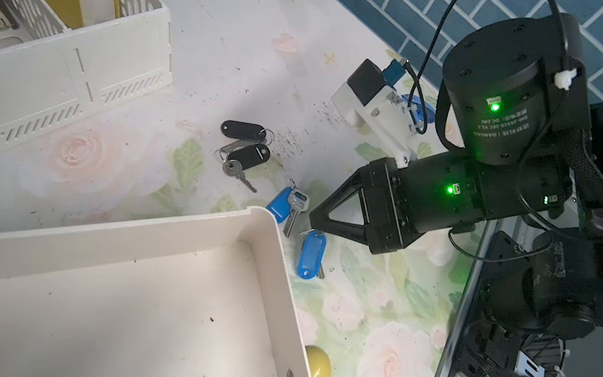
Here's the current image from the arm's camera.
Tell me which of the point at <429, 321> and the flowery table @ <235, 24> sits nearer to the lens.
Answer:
Going with the point at <429, 321>.
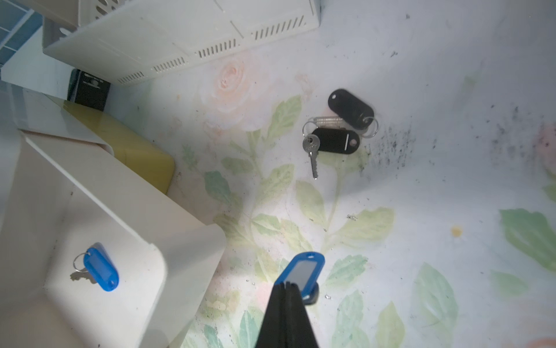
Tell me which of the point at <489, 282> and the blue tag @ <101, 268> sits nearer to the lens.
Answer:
Going with the point at <489, 282>.
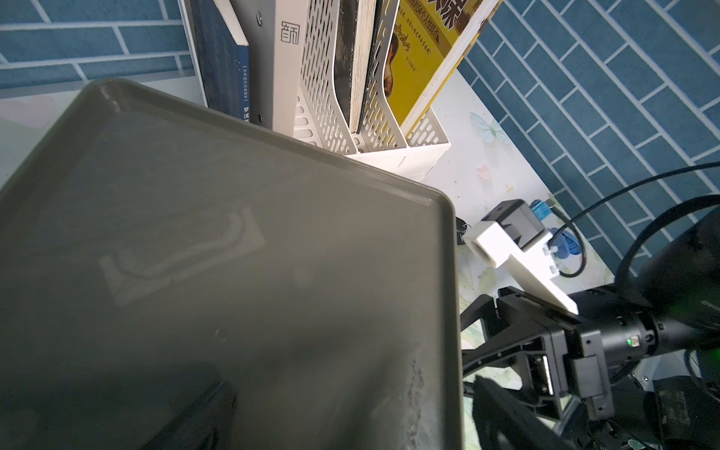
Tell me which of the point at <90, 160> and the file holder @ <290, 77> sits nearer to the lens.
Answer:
Going with the point at <90, 160>.
